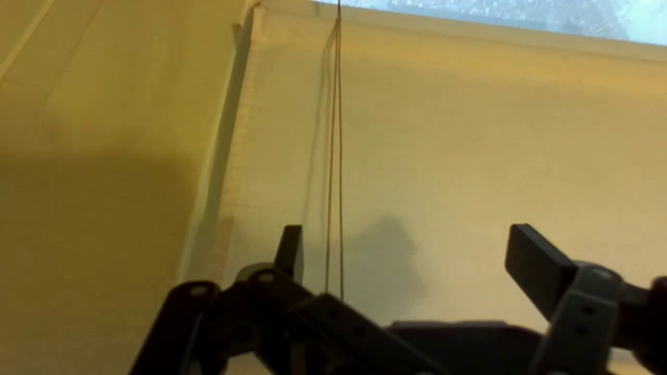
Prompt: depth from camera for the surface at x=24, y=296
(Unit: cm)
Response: 21.2

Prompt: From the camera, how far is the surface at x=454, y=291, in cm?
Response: 22.0

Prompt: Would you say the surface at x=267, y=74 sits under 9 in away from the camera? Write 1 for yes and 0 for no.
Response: 0

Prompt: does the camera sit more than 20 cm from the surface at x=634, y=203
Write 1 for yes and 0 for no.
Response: 1

